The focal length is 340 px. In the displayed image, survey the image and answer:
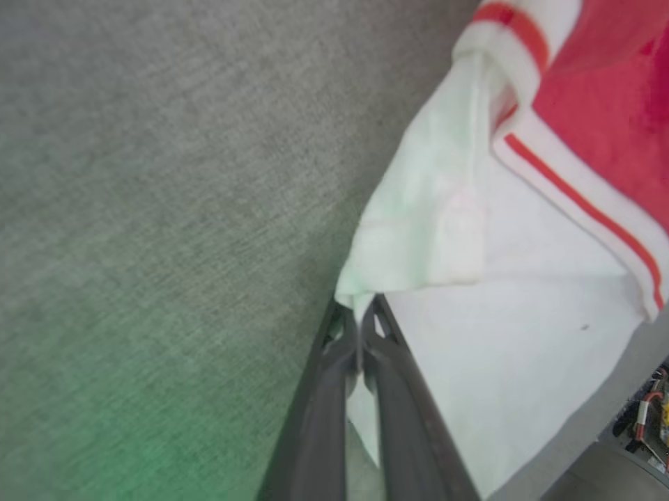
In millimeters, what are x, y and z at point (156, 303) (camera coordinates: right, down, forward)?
(-38, 12, 77)

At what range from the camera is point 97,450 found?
0.256ft

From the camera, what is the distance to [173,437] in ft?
0.268

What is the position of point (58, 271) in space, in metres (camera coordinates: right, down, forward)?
(-0.056, 0.004, 0.073)

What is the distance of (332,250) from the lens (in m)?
0.086

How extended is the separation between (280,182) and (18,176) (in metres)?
0.052

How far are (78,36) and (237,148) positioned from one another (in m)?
0.038

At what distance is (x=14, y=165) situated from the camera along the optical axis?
0.069 meters

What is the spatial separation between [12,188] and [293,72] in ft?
0.205

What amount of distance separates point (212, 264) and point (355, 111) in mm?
50

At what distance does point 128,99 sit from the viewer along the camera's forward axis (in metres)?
0.073

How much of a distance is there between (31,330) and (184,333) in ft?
0.097

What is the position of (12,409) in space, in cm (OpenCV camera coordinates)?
(-6.7, 3.3, 7.3)

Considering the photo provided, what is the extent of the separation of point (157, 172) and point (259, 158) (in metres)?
0.021

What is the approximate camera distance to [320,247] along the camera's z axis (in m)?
0.085

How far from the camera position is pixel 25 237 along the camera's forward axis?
0.233 feet

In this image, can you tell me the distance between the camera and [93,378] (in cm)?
7.6

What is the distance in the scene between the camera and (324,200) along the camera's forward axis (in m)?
0.084
